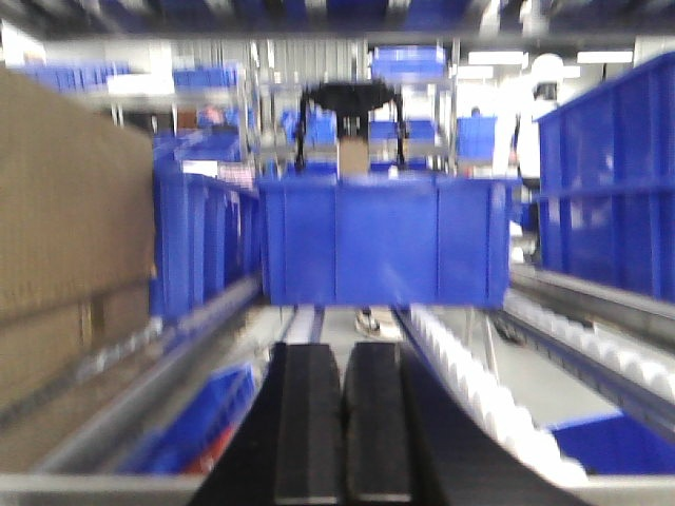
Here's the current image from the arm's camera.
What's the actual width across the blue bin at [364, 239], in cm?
Around 17.0 cm
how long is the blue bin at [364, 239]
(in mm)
Around 323 mm
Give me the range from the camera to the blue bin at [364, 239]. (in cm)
Around 69.1 cm
